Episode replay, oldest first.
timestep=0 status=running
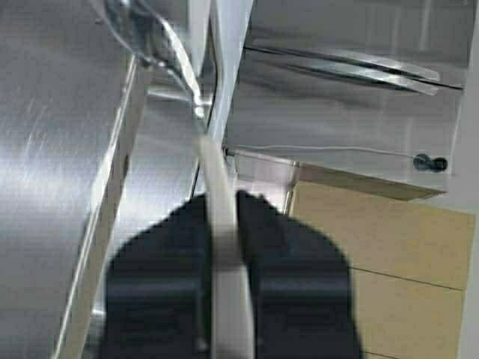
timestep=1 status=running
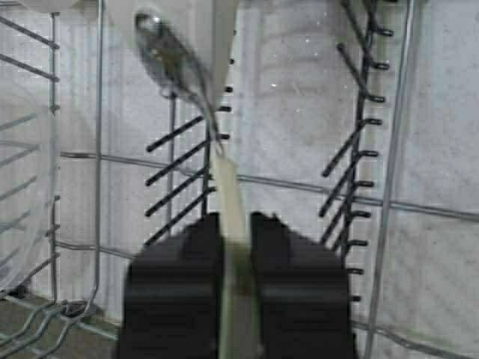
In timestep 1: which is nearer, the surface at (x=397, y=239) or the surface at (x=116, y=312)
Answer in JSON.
{"value": "surface at (x=397, y=239)"}

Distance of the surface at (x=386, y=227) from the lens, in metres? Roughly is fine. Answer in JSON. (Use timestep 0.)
{"value_m": 2.1}

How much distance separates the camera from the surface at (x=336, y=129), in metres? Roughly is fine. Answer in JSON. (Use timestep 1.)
{"value_m": 0.3}

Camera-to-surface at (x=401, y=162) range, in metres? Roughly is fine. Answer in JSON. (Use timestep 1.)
{"value_m": 0.3}

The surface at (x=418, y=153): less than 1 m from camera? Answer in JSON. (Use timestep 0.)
{"value": false}

